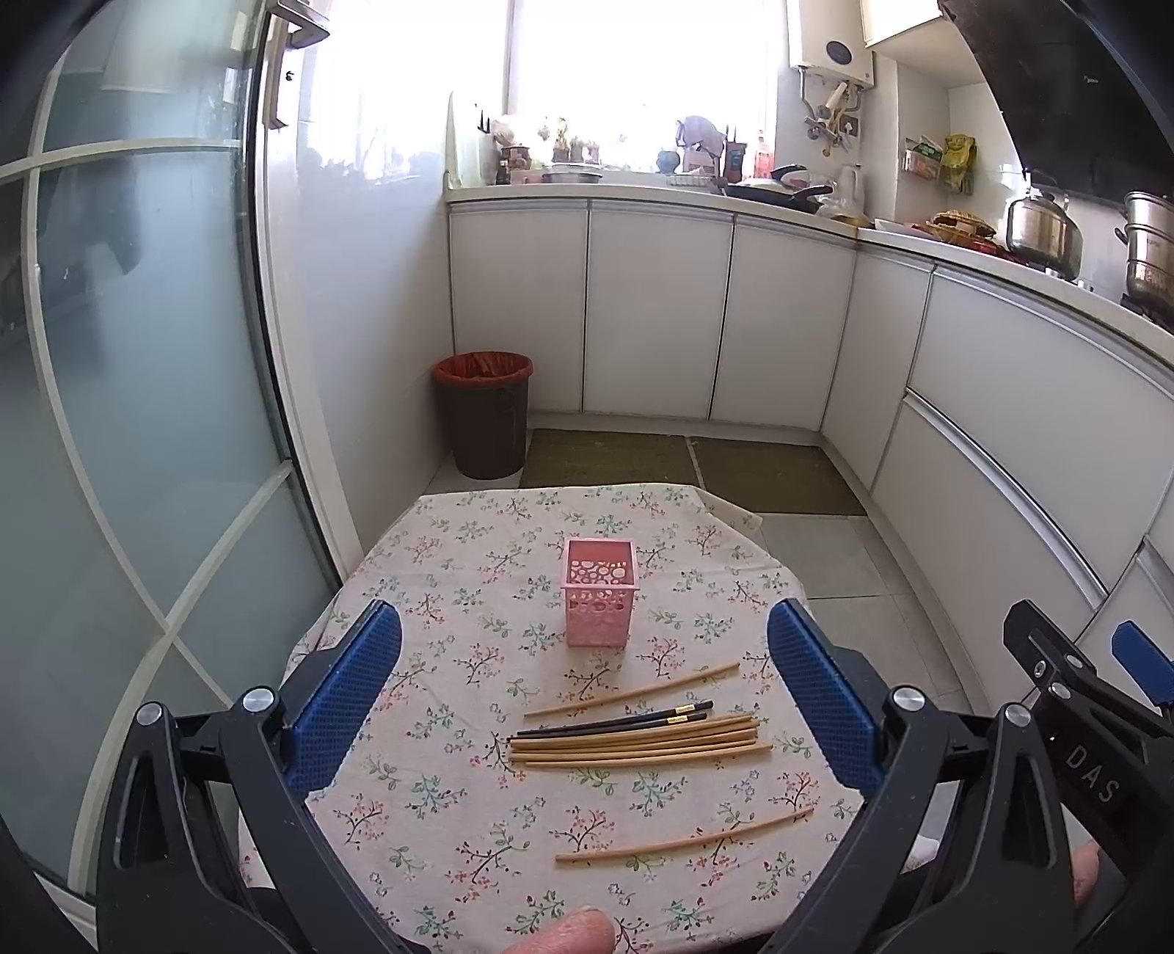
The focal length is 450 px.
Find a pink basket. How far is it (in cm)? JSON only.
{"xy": [593, 614], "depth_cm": 45.0}
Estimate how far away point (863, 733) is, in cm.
6.3
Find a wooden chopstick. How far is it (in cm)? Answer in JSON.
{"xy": [756, 826], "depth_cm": 29.9}
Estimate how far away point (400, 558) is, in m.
0.591
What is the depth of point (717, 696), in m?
0.429
